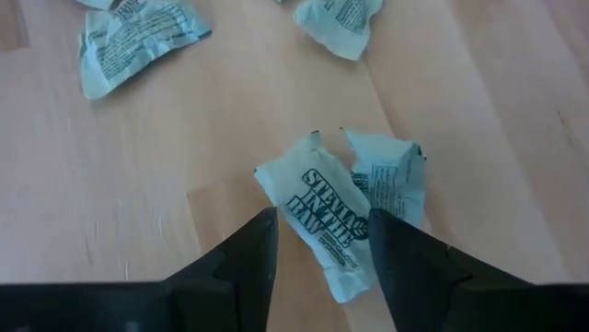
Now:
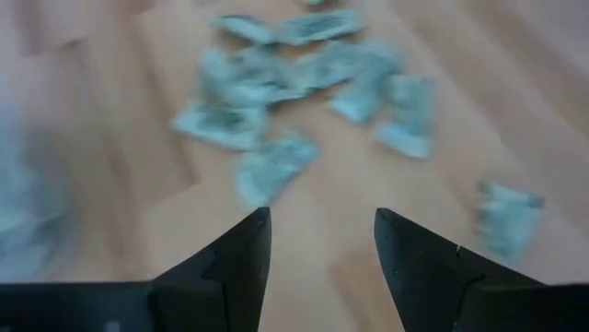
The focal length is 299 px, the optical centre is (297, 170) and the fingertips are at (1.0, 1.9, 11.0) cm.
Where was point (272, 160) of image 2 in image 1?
[135, 29]
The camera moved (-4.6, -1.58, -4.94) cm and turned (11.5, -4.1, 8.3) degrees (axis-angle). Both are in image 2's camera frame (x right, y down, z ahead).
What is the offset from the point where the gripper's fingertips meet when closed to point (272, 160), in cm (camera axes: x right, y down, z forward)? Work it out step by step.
Match in image 1: (135, 29)
Lens distortion: small
Corrected for the turn = (135, 29) rotated by (-11.5, 4.1, -8.3) degrees = (158, 121)
Shift in x = 158 - 272 = -114 px
Pixels from centre = 158 - 297 = -139 px
Depth = (focal length · move right - pixels from centre · move ahead) / shift = (299 · (-4.6) - (-139) · (-4.94)) / (-114) = (-1375.4 - 686.66) / (-114) = -2062.06 / (-114) = 18.1 cm
Right of the camera = (x - centre x) · depth / focal length = (272 - 297) · 18.1 / 299 = -1.5 cm
Down from the camera = (y - centre y) · depth / focal length = (160 - 170) · 18.1 / 299 = -0.6 cm
From the fingertips = (right, down, depth) - fingertips = (-1.5, -0.6, 18.1) - (1.0, 1.9, 11.0) = (-2.5, -2.5, 7.1) cm
Would closing now pinch that exact spot? no
